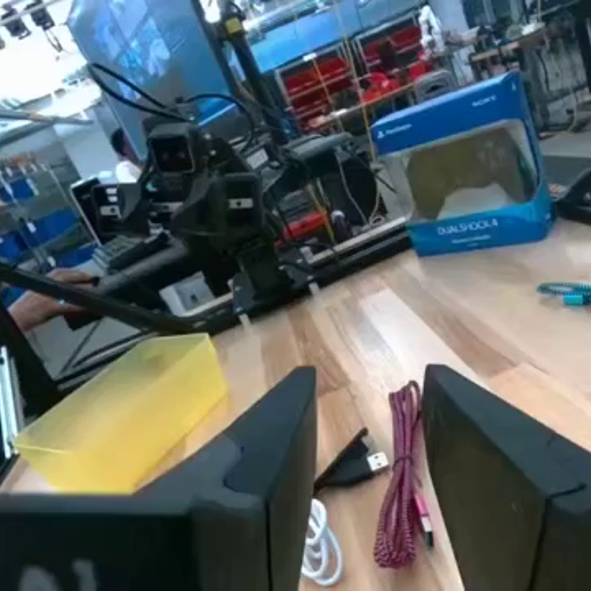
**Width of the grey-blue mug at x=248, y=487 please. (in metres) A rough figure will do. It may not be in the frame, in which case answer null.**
null

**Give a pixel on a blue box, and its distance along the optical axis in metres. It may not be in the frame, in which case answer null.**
x=470, y=164, 0.62 m

